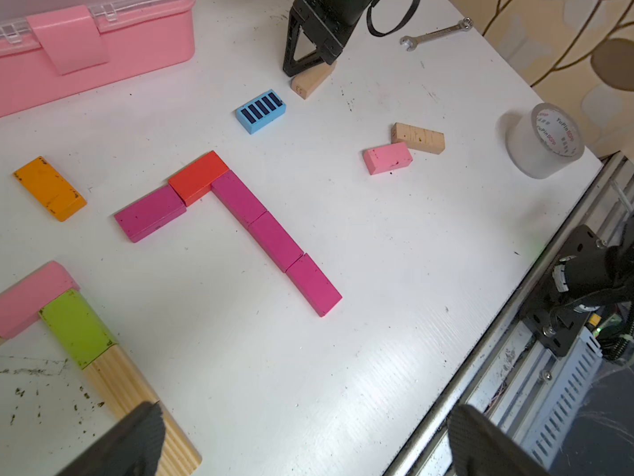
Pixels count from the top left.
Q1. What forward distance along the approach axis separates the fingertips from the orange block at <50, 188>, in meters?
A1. ~0.209 m

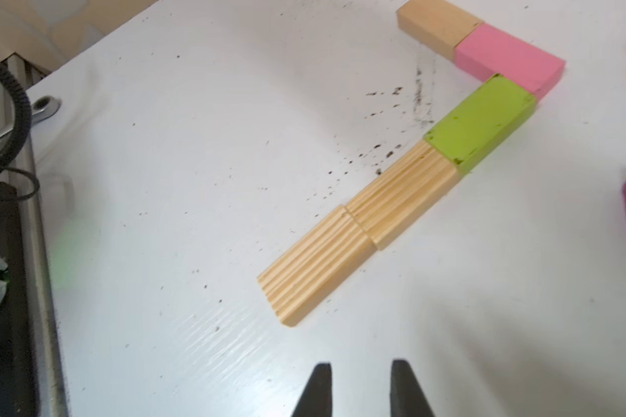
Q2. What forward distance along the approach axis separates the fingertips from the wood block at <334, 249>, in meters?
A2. ~0.087 m

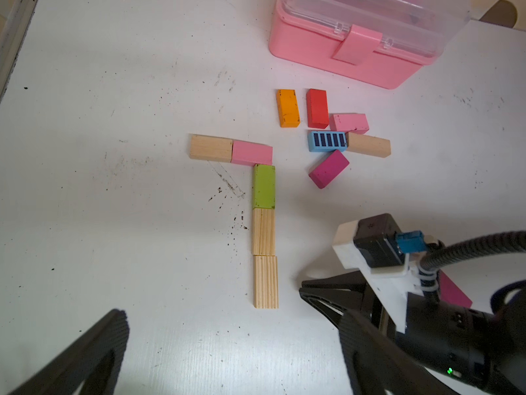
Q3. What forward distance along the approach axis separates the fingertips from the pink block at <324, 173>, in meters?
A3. ~0.244 m

